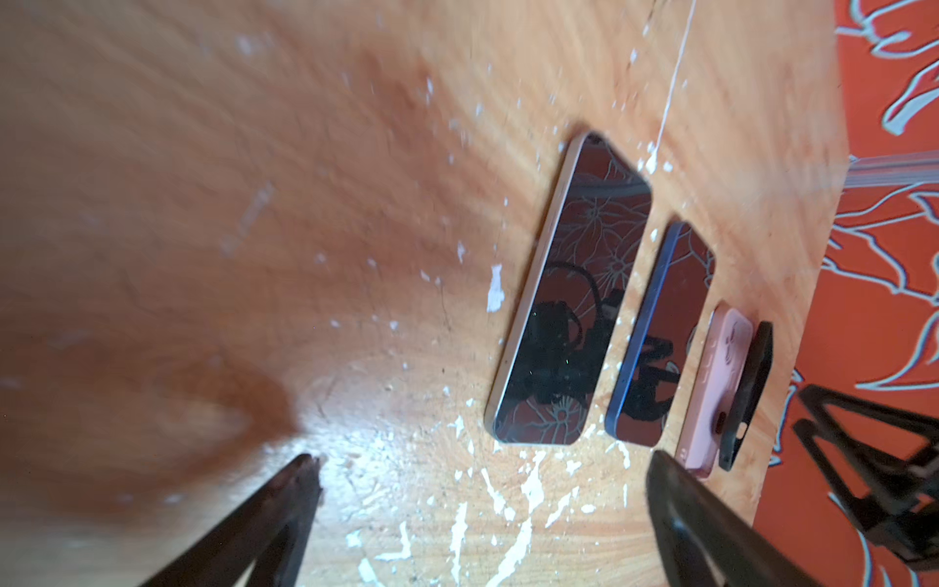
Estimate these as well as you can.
Q: Is the pink phone case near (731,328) still farther away than 5 inches along the line the tool tip is pointing?
A: yes
Q: Does the pink phone case lie left or right of the jaws?
A: right
